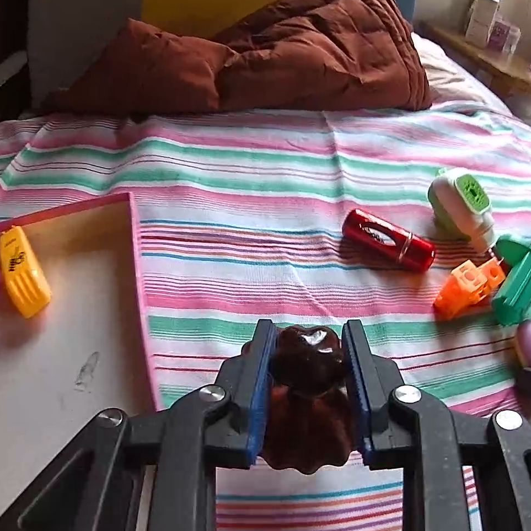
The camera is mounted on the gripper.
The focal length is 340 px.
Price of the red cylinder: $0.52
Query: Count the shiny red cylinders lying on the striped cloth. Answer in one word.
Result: One
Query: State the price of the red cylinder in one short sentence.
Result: The red cylinder costs $0.52.
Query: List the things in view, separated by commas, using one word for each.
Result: gripper, bedspread, quilt, tray, cylinder, toys
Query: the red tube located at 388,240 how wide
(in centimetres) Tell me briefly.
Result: roughly 2.5 centimeters
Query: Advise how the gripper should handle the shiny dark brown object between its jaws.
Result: Hold it with steady, gentle pressure, since its smooth, glossy surface could slip.
